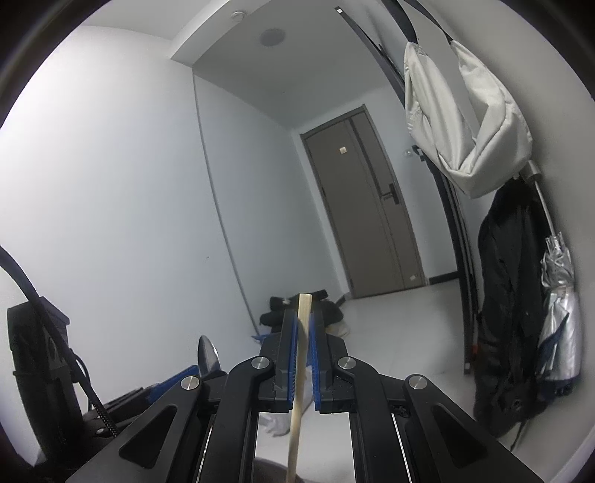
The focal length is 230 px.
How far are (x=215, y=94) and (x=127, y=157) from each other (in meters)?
1.11

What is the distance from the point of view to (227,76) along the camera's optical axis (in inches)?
64.48

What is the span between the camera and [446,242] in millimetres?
1927

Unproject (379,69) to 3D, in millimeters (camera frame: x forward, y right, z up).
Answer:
(1805, 833, 2096)

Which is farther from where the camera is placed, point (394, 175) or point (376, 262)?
point (376, 262)

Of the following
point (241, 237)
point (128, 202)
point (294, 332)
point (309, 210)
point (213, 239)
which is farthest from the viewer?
point (309, 210)

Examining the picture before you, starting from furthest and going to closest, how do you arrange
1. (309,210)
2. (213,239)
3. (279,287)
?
(309,210) → (279,287) → (213,239)

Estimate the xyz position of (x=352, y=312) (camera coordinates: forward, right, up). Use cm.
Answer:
(211.8, 46.0, -52.5)

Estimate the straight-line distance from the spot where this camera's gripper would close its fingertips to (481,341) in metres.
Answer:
0.31

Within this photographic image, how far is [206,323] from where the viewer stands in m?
1.07

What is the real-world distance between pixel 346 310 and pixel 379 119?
201.9cm

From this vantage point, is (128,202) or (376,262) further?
(376,262)

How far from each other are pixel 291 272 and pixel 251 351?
74.9 cm

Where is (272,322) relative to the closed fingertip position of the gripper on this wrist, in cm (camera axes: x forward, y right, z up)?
(113.5, -18.4, -33.2)

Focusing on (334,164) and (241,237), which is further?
(334,164)

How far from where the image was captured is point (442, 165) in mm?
271

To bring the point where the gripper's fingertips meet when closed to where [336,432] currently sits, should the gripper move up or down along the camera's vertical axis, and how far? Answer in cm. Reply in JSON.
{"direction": "down", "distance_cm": 66.8}

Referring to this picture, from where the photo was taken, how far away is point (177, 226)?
1.05 metres

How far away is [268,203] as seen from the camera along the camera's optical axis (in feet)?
5.85

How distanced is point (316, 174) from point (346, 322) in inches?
63.74

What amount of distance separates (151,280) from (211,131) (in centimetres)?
113.9

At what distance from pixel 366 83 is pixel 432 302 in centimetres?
234.3

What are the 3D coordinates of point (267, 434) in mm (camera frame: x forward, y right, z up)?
(785, -164, -784)

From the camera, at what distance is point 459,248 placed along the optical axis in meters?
0.68

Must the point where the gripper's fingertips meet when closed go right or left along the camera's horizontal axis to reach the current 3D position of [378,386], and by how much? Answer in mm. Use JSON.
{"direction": "right", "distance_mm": 24}

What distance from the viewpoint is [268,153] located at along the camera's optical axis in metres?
1.96

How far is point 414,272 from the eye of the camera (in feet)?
7.09
